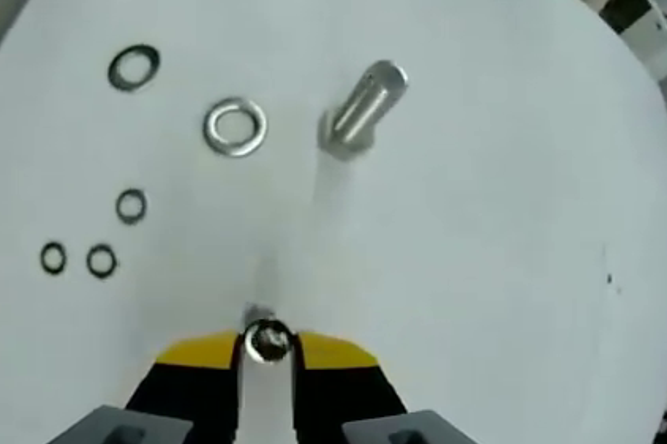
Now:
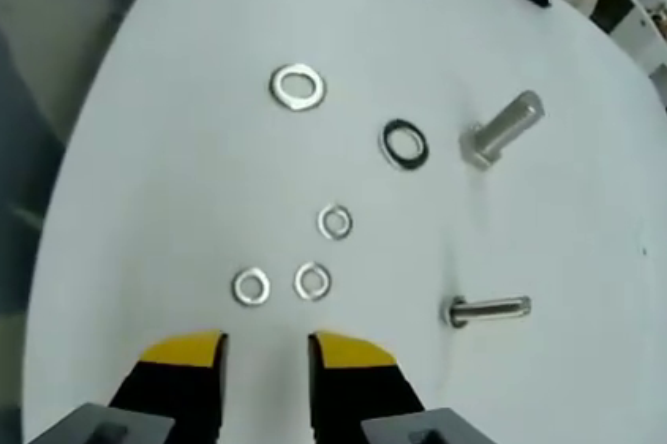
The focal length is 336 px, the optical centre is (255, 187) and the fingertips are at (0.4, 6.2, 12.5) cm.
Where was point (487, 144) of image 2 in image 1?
[350, 129]
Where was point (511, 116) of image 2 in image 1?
[369, 93]
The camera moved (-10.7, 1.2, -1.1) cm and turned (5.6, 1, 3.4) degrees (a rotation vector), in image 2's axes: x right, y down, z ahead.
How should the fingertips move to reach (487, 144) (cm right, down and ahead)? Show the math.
In image 1: (350, 129)
Lens distortion: too large to triangulate
Depth ≈ 17.7 cm
Right of the camera ≈ 14.9 cm
Down from the camera ≈ -2.8 cm
From the fingertips = (right, down, depth) − fingertips = (14.9, -2.8, 17.7) − (0.4, 6.2, 12.5) = (14.5, -9.0, 5.2) cm
Between the fingers? no
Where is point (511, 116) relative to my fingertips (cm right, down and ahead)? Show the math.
In image 1: (369, 93)
Lens distortion: too large to triangulate
Depth ≈ 15.1 cm
Right of the camera ≈ 14.9 cm
Down from the camera ≈ -4.2 cm
From the fingertips = (right, down, depth) − fingertips = (14.9, -4.2, 15.1) − (0.4, 6.2, 12.5) = (14.5, -10.4, 2.6) cm
Between the fingers? no
